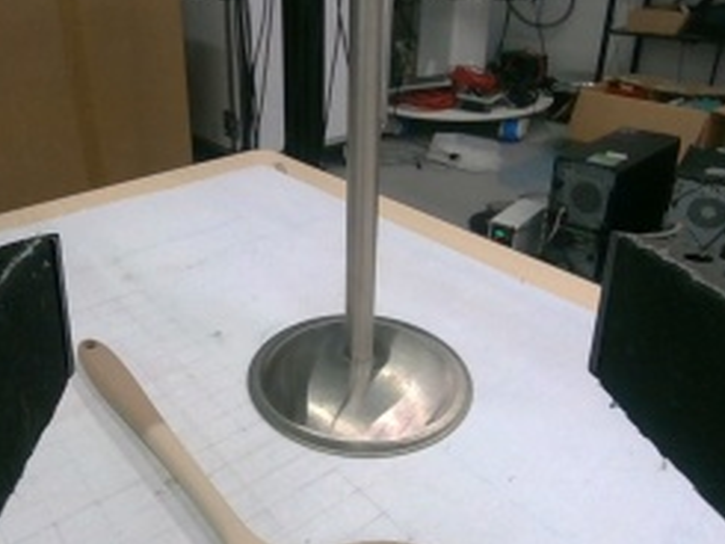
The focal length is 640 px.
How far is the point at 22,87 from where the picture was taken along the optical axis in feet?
5.819

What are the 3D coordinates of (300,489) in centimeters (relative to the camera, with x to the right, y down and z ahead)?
(-3.3, 11.4, 34.0)

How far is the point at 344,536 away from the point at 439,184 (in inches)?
96.08

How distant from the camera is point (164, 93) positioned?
6.757 ft

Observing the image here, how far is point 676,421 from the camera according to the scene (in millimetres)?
87

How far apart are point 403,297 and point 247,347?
0.134 meters

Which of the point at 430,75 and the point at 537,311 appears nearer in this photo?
the point at 537,311

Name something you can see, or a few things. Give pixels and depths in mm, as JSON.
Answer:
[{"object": "metal stand", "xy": [362, 385], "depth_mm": 408}]

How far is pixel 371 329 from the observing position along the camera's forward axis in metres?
0.417

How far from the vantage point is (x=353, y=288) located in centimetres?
40.0

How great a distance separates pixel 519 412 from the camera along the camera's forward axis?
15.71 inches

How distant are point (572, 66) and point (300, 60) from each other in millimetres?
2472

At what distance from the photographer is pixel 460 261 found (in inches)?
22.42

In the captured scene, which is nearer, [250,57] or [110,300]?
[110,300]

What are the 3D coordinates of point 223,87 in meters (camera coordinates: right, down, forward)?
(-0.536, -0.715, 2.406)

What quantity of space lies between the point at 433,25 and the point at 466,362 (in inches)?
122.53

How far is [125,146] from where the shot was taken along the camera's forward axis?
2.043 m

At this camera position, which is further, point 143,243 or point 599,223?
point 599,223
